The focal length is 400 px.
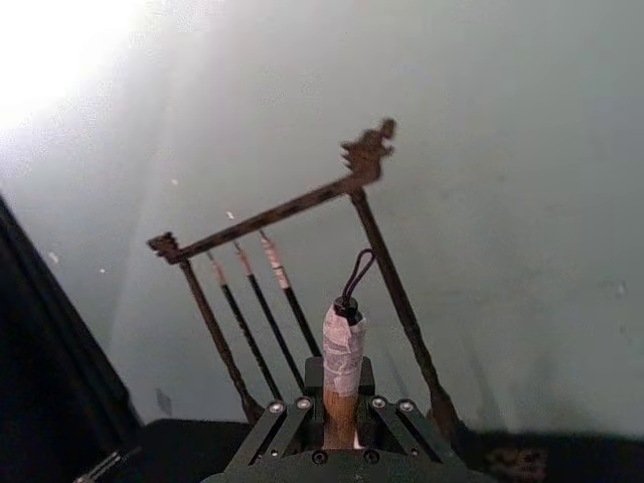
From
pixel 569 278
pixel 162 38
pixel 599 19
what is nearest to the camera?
pixel 599 19

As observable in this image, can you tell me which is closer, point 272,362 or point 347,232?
point 347,232

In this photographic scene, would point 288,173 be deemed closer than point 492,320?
No

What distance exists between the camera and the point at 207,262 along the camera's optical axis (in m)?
0.639

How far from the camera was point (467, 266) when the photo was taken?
41.6cm

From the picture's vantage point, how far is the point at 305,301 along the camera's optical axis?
55.9 centimetres

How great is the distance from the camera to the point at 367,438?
5.43 inches

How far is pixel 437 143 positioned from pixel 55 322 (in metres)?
0.982

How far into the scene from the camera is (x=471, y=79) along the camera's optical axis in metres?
0.352

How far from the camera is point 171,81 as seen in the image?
54.0cm

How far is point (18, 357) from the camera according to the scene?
90.0 cm

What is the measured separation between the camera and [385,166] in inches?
16.67

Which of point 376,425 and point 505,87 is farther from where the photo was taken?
point 505,87

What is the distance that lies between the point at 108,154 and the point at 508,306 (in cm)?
65.6

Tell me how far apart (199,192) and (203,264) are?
0.125 meters

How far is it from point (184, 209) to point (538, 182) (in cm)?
48.9

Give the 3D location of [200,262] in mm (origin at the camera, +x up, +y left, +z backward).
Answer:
(-33, 195, -650)

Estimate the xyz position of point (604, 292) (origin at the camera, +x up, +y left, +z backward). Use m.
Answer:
(-0.046, -0.259, -0.357)

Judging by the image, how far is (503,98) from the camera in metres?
0.344

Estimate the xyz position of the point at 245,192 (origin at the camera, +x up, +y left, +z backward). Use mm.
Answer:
(67, 102, -542)

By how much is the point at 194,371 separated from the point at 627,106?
776 mm

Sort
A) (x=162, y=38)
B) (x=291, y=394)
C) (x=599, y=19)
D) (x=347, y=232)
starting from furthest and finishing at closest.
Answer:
1. (x=291, y=394)
2. (x=162, y=38)
3. (x=347, y=232)
4. (x=599, y=19)

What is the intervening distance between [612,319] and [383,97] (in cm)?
30.1
